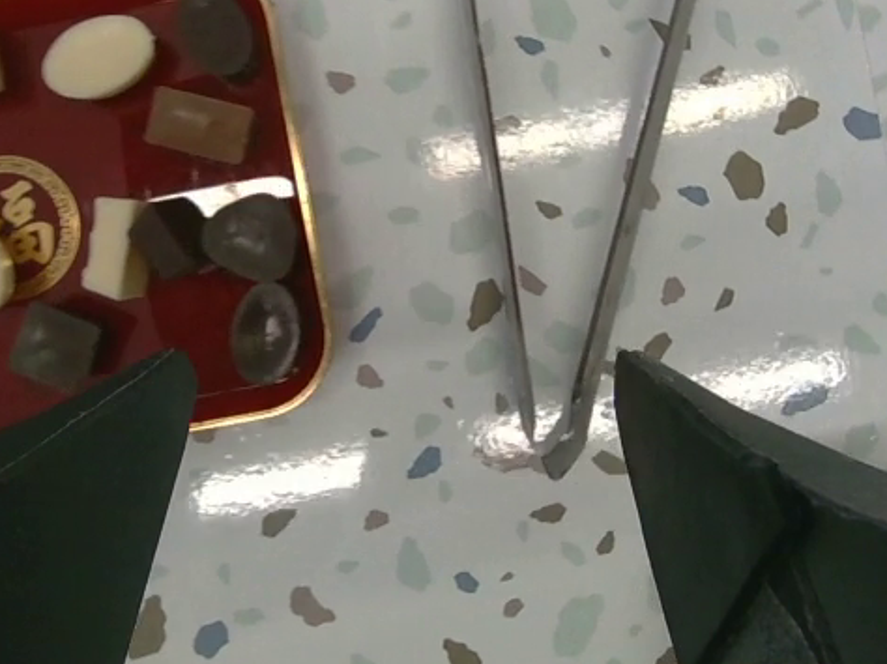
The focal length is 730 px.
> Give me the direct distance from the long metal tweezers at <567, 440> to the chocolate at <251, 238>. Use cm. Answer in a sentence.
The straight-line distance between the long metal tweezers at <567, 440> and the chocolate at <251, 238> is 14.1 cm.
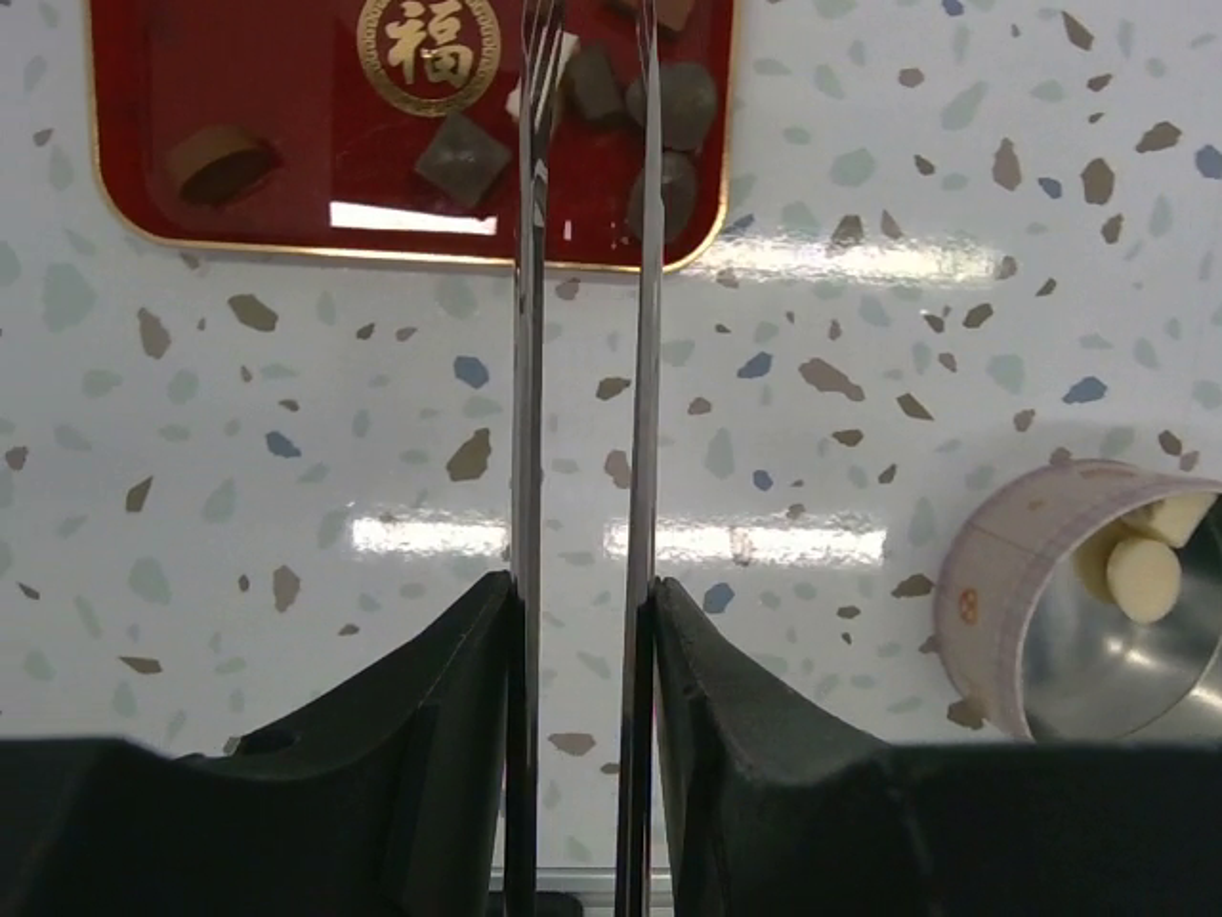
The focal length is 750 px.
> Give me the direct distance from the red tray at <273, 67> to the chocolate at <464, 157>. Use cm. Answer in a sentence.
The straight-line distance between the red tray at <273, 67> and the chocolate at <464, 157> is 8.8 cm.
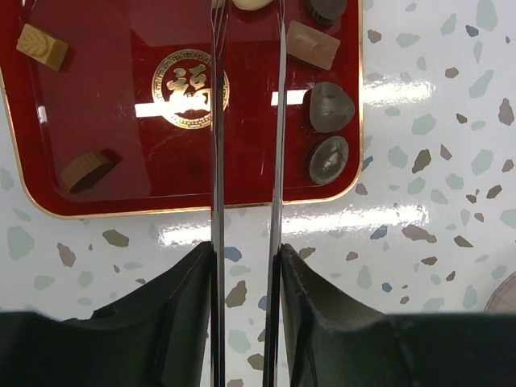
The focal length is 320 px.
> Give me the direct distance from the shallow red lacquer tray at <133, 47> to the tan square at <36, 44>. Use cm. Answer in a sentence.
The straight-line distance between the shallow red lacquer tray at <133, 47> and the tan square at <36, 44> is 5.9 cm.
